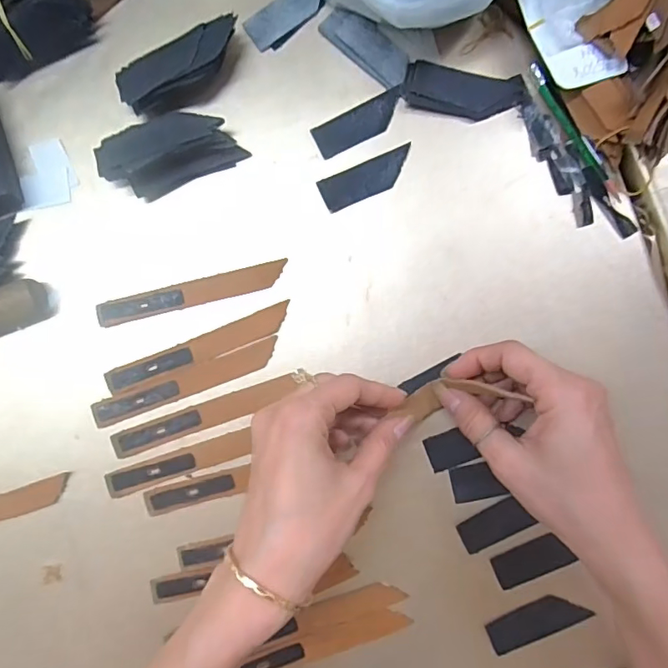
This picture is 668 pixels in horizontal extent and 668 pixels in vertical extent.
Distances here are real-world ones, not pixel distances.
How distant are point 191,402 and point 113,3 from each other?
0.267m

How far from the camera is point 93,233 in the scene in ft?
1.089

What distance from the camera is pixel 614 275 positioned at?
331mm

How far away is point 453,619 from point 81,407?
274 millimetres

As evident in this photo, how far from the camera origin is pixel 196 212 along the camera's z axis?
0.335 meters

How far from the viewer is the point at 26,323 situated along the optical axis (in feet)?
1.074

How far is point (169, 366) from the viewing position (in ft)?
1.079

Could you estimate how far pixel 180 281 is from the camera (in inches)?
13.06

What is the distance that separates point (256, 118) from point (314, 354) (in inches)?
6.34

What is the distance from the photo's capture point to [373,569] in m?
0.324

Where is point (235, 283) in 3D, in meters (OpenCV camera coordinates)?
(-0.064, -0.033, 0.332)

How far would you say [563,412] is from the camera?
0.254 m

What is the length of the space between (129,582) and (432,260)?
0.284 m

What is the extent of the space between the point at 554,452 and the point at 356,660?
18.7 centimetres

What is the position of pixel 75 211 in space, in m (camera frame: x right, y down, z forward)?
(-0.169, -0.080, 0.333)

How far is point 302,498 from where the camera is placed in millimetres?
241

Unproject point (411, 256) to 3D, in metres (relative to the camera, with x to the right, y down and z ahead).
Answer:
(0.051, -0.051, 0.335)

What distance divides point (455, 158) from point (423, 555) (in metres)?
0.258
